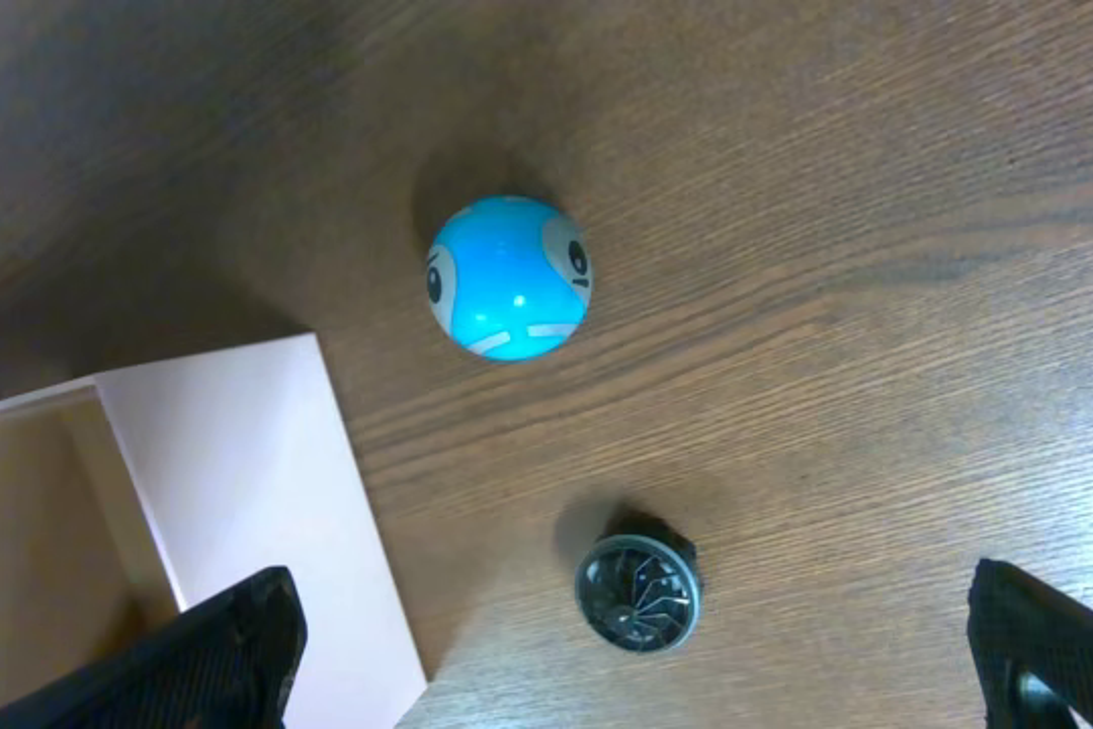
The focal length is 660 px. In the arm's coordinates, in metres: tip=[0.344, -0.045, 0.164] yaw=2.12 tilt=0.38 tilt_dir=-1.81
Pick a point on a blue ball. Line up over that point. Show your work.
Blue ball: at (509, 266)
Where the gripper would land: (739, 380)
Gap right in the picture ≈ -0.072 m
Gap up in the picture ≈ 0.045 m
Picture right, in the arm's axes = (cos(yaw), sin(yaw)) = (cos(2.12), sin(2.12)) = (-0.522, 0.853)
Picture up, in the arm's axes = (-sin(yaw), cos(yaw)) = (-0.853, -0.522)
Move = gap right · picture right + gap up · picture up = -0.072 · (-0.522, 0.853) + 0.045 · (-0.853, -0.522) = (-0.001, -0.085) m
Target = tip + move = (0.344, -0.045) + (-0.001, -0.085) = (0.343, -0.130) m
Length of the move = √((-0.001)² + (-0.085)²) = 0.085 m
Lined up already (within 0.02 m)? 0.085 ≥ 0.02, so no
